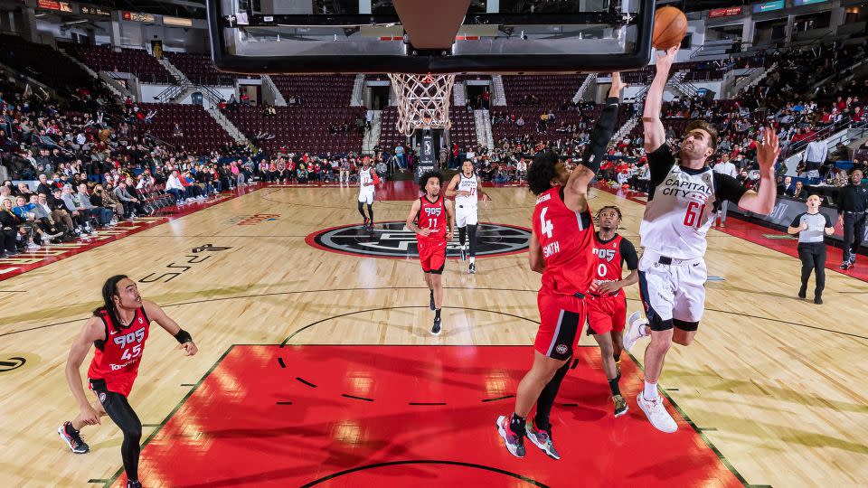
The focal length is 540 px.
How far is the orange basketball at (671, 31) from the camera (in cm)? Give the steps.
Edges: (666, 5), (666, 50)
Actual size ≈ 29.3 cm
Size in the image = 50 − 5 = 45 px
Distance = focal length × actual size ÷ size in the image = 540 × 29.3 ÷ 45 = 351.6 cm
